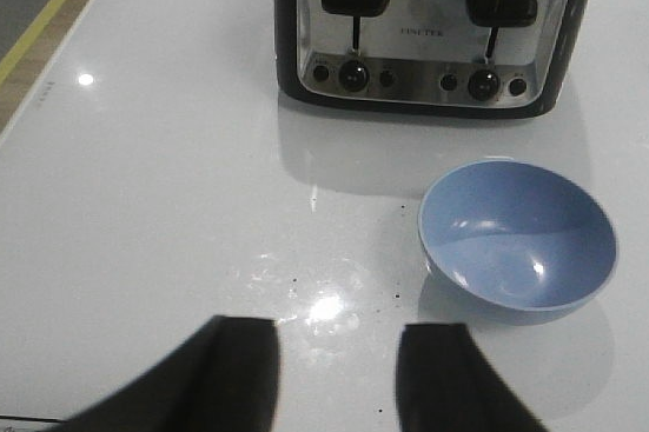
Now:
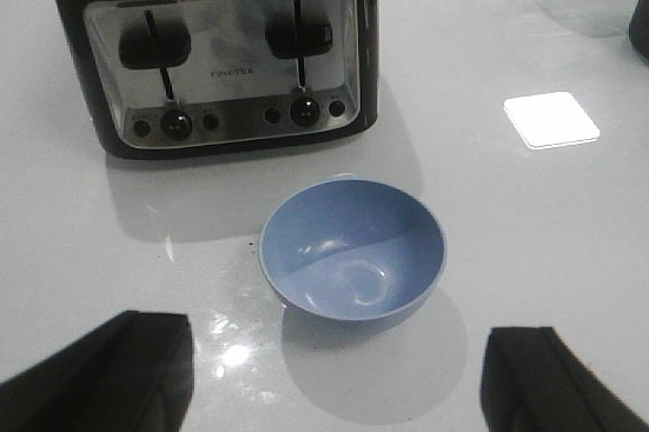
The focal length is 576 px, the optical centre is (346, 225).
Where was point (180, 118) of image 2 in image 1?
[359, 69]
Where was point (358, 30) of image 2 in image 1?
[565, 8]
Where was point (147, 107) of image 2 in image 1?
[331, 53]
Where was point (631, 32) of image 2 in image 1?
out of view
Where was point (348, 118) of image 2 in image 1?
[526, 99]
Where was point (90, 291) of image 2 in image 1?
[248, 218]
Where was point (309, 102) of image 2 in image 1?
[490, 76]
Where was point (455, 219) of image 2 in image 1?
[622, 228]
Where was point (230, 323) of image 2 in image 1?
[371, 278]
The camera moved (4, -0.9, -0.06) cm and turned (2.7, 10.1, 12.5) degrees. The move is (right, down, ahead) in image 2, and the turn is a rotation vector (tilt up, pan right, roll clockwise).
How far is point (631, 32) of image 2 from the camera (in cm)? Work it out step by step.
Same point in image 1: out of view, so can't triangulate
Depth by eye ≈ 69.3 cm
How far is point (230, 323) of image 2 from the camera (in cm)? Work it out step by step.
Same point in image 1: (371, 278)
Lens distortion: small
Without the rotation = (371, 278) rotated by (-2.7, -10.1, -12.5) degrees = (284, 310)
Shift in x = 284 − 230 = 54 px
Pixels from centre = 284 − 346 = -62 px
Depth = (focal length × move right − pixels from centre × move ahead) / shift = (576 × 4 − (-62) × (-0.06)) / 54 = (2304 − 3.72) / 54 = 2300.28 / 54 = 42.6 cm
